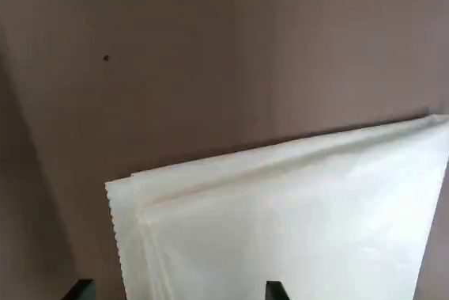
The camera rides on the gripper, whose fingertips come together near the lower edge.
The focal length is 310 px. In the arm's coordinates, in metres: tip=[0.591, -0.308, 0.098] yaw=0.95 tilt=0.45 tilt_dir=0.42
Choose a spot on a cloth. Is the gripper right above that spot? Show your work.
Cloth: pixel (284, 229)
Going straight down, the gripper lands at: (144, 217)
Offset right in the picture ~ 0.127 m
Offset up in the picture ~ -0.033 m
Picture right, in the arm's axes = (cos(yaw), sin(yaw)) = (cos(0.95), sin(0.95)) = (0.582, 0.813)
Picture up, in the arm's axes = (-sin(yaw), cos(yaw)) = (-0.813, 0.582)
Move = offset right * picture right + offset up * picture up = 0.127 * (0.582, 0.813) + (-0.033) * (-0.813, 0.582) = (0.101, 0.084) m
Target = tip + move = (0.591, -0.308) + (0.101, 0.084) = (0.692, -0.224) m
Length of the move = sqrt(0.101**2 + 0.084**2) = 0.131 m
Lined up (within 0.02 m)? 0.131 >= 0.02, so no
